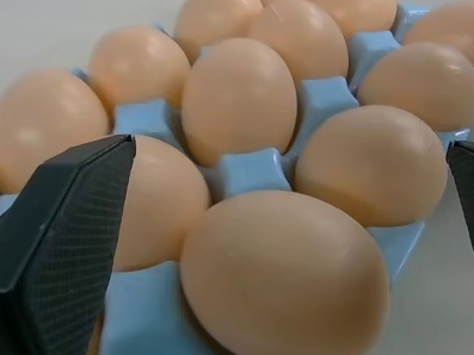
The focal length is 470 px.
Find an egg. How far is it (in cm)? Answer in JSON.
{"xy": [285, 278], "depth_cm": 9.8}
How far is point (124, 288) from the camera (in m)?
0.11
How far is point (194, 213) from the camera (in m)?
0.13
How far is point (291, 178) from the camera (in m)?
0.15
